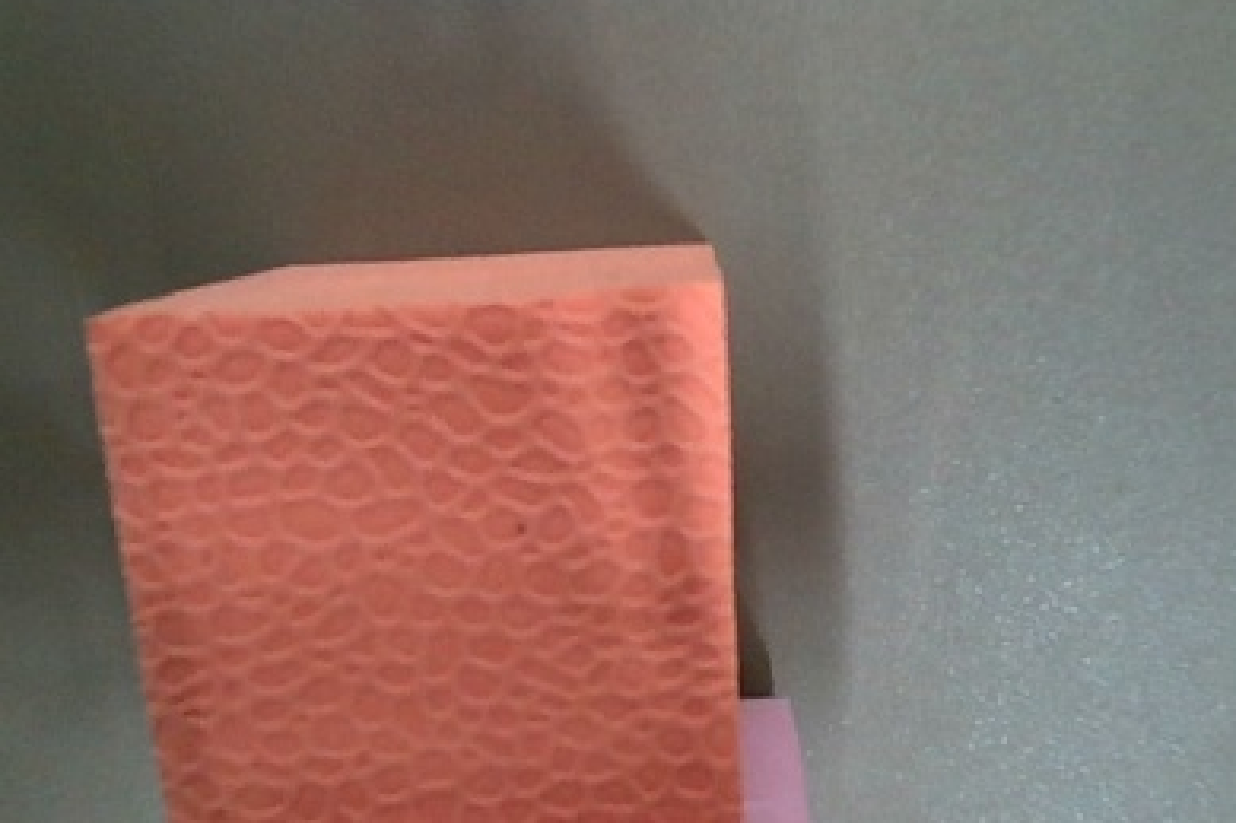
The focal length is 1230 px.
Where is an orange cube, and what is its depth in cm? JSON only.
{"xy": [424, 490], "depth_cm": 11.5}
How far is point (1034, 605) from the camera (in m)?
0.179
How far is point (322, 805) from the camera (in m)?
0.122
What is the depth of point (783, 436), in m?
0.175
